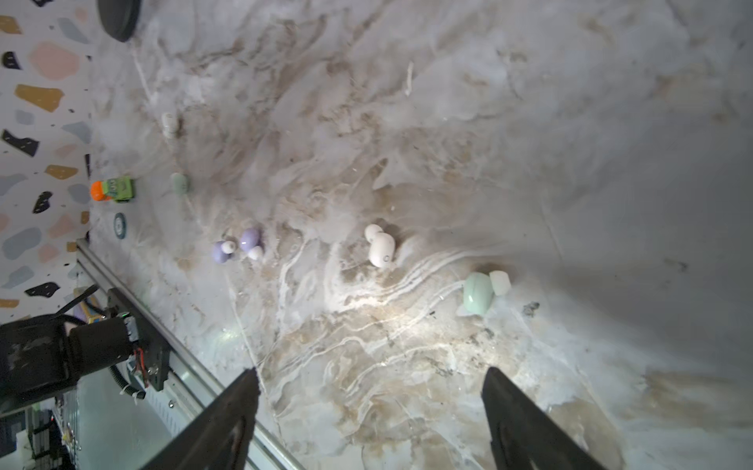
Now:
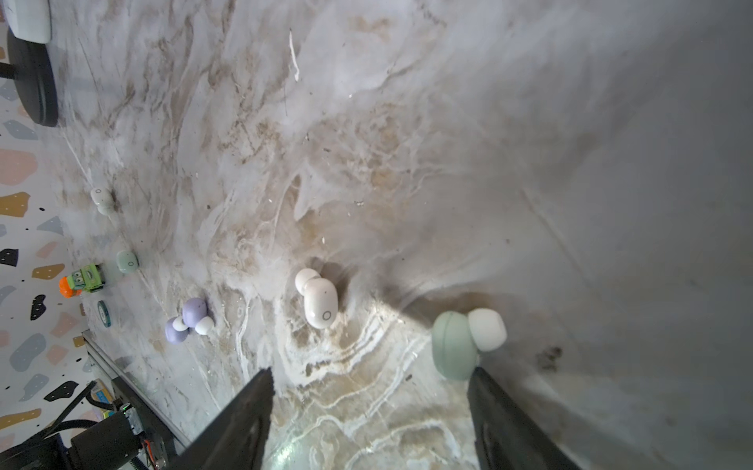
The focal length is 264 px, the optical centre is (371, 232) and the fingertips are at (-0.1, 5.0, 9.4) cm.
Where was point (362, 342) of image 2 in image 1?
[402, 284]
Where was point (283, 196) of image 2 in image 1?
[368, 170]
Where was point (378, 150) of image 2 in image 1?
[455, 159]
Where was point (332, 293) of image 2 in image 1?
[393, 245]
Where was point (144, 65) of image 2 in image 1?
[262, 32]
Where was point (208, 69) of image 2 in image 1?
[329, 59]
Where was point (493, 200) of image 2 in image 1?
[522, 209]
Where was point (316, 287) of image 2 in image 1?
[383, 238]
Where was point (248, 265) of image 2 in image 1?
[316, 212]
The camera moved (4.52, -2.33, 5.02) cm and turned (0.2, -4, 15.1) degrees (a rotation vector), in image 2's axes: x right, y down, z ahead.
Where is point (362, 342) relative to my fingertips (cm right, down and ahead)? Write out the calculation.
In image 1: (402, 284)
Lens distortion: small
Corrected for the turn = (402, 284) rotated by (-0.2, 4, -15.1) degrees = (434, 273)
Parallax in x = 434 − 362 = 72 px
Pixels from centre = 434 − 371 = 63 px
Depth = (focal length × move right − pixels from centre × move ahead) / parallax = (264 × 4.52 − 63 × 5.02) / 72 = (1193.28 − 316.26) / 72 = 877.02 / 72 = 12.2 cm
Right of the camera ≈ -0.4 cm
Down from the camera ≈ 4.7 cm
From the fingertips = (right, down, depth) − fingertips = (-0.4, 4.7, 12.2) − (-0.1, 5.0, 9.4) = (-0.3, -0.3, 2.8) cm
Between the fingers? no
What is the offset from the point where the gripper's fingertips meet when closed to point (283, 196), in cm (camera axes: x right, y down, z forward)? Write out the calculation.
In image 1: (368, 170)
Lens distortion: small
Corrected for the turn = (368, 170) rotated by (-0.2, 4, -15.1) degrees = (370, 171)
Parallax in x = 370 − 283 = 87 px
Pixels from centre = 370 − 371 = -1 px
Depth = (focal length × move right − pixels from centre × move ahead) / parallax = (264 × 4.52 − (-1) × 5.02) / 87 = (1193.28 − (-5.02)) / 87 = 1198.3 / 87 = 13.8 cm
Right of the camera ≈ -4.6 cm
Down from the camera ≈ -1.7 cm
From the fingertips = (right, down, depth) − fingertips = (-4.6, -1.7, 13.8) − (-0.1, 5.0, 9.4) = (-4.5, -6.7, 4.4) cm
Between the fingers? no
